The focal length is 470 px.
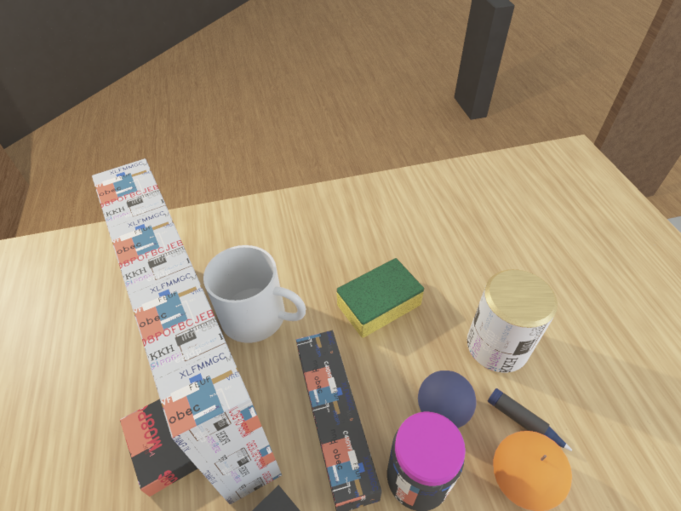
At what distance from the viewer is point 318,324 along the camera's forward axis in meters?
0.60

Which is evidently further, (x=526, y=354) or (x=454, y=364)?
(x=454, y=364)

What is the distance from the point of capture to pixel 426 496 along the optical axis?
409 millimetres

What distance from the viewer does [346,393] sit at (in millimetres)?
497

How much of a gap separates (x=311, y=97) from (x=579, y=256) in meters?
2.21

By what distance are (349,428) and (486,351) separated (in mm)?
179

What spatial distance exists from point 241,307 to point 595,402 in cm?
41.2

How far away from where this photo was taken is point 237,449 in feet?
1.26

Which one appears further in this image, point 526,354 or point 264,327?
point 264,327

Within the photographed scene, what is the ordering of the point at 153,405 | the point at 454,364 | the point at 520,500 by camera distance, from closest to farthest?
the point at 520,500 < the point at 153,405 < the point at 454,364

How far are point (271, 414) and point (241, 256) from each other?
191 millimetres

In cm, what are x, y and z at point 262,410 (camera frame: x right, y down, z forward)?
(-8.8, 17.5, 52.8)

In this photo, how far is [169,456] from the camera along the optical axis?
18.59 inches

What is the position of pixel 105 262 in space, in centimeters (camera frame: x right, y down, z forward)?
(-33.9, 1.0, 67.3)

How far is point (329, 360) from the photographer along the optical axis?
0.52 metres

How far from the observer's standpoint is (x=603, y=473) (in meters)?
0.48

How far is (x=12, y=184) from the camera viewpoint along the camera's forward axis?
2.04 meters
